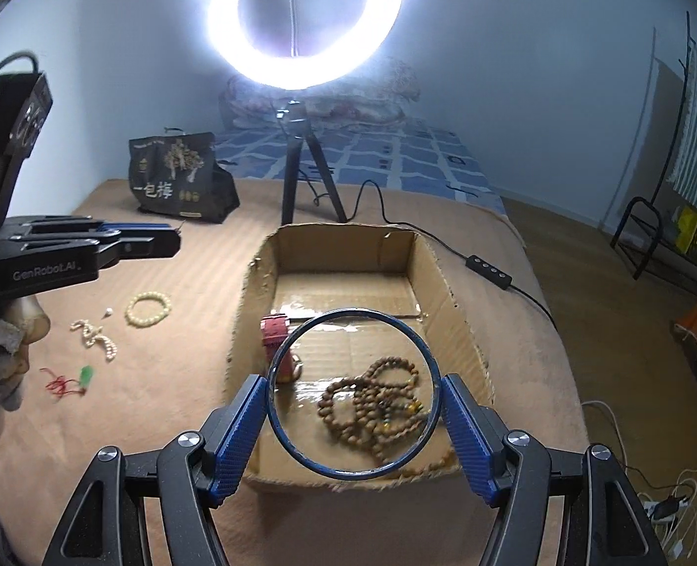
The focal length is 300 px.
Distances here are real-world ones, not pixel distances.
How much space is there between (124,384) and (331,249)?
0.269 m

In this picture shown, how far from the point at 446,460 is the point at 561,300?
98.0 centimetres

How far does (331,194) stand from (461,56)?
133.4 centimetres

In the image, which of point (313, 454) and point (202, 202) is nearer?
point (313, 454)

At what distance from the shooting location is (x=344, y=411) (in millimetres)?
219

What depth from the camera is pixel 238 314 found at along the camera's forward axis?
8.75 inches

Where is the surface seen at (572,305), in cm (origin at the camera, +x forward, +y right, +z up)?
(87.3, 80.4, -6.9)

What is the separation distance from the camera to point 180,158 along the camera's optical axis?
0.408 meters

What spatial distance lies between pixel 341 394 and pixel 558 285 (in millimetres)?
1079

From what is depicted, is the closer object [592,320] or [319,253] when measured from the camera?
[319,253]

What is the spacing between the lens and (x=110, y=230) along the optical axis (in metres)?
0.129

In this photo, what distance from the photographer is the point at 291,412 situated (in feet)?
0.726

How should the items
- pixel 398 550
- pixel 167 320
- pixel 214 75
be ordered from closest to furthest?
pixel 398 550 → pixel 167 320 → pixel 214 75

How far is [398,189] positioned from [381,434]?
1.614ft

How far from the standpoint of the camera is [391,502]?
174 mm

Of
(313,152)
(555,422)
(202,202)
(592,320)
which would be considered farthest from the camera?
(592,320)

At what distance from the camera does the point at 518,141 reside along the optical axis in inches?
52.32

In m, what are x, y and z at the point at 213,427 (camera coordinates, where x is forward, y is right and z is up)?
(0.077, -0.041, -0.043)

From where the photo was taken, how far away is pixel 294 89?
327 millimetres

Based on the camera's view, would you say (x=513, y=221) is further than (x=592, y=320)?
Yes

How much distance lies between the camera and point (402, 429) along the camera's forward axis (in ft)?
0.656

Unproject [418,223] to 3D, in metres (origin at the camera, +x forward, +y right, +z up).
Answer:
(0.485, 0.115, 0.099)

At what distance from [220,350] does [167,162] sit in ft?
1.188
